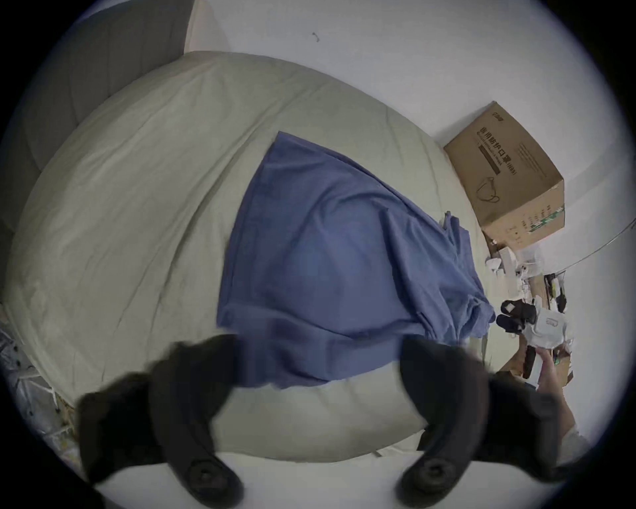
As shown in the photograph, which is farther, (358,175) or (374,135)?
(374,135)

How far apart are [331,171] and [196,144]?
22.9 cm

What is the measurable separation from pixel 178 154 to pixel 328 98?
482 millimetres

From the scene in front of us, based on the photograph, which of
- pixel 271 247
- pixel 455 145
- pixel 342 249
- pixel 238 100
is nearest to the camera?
pixel 271 247

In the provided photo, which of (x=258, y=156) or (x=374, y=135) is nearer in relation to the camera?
(x=258, y=156)

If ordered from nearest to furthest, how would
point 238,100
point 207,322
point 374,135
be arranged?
point 207,322, point 238,100, point 374,135

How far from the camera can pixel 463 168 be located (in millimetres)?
745

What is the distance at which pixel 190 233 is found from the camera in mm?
182

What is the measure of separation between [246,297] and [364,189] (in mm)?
257

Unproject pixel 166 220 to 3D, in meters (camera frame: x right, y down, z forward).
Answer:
(-0.179, -0.041, 0.173)

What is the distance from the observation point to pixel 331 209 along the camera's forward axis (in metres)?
0.27

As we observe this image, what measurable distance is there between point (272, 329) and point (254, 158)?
24.1 centimetres

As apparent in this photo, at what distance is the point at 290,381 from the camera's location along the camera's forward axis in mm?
166

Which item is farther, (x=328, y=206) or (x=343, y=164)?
(x=343, y=164)

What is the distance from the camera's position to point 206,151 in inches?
8.88

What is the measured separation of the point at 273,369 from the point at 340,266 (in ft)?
0.48

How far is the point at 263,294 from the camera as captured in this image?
19.0cm

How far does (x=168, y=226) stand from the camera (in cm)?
17.2

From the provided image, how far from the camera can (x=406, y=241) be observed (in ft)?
1.03

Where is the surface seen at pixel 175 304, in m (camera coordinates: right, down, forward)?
(-0.145, 0.049, 0.151)

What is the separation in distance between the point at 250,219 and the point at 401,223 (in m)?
0.26

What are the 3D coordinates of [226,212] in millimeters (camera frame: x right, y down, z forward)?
(-112, -53, 208)

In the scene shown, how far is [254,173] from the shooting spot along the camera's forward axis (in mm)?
244
